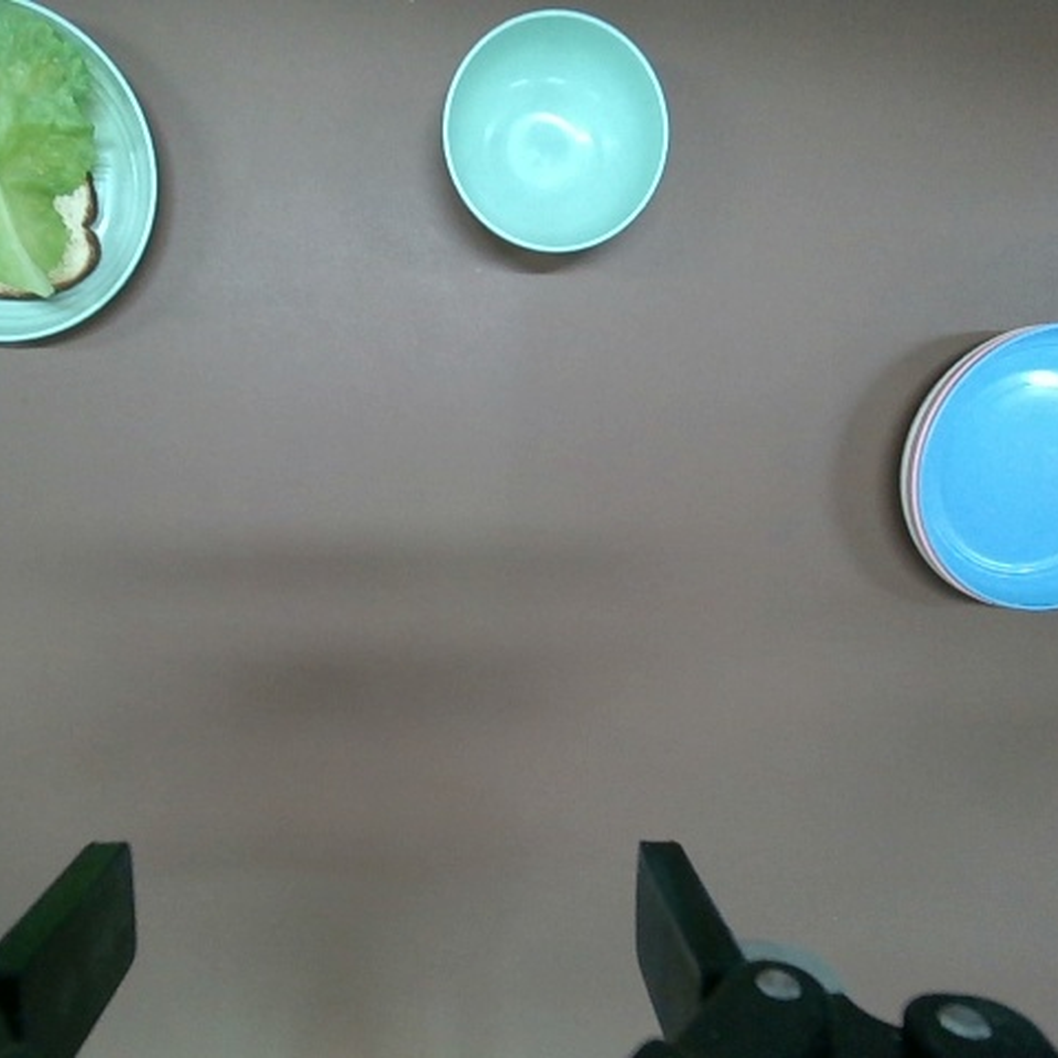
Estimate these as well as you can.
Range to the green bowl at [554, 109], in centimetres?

Seen from the camera, the green bowl at [554, 109] lies at a depth of 53.4 cm.

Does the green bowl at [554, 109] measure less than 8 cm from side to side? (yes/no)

no

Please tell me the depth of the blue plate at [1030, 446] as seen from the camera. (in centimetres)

Seen from the camera, the blue plate at [1030, 446] lies at a depth of 60.0 cm.

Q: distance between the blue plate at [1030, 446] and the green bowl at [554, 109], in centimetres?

The distance separating the blue plate at [1030, 446] and the green bowl at [554, 109] is roughly 40.8 cm.

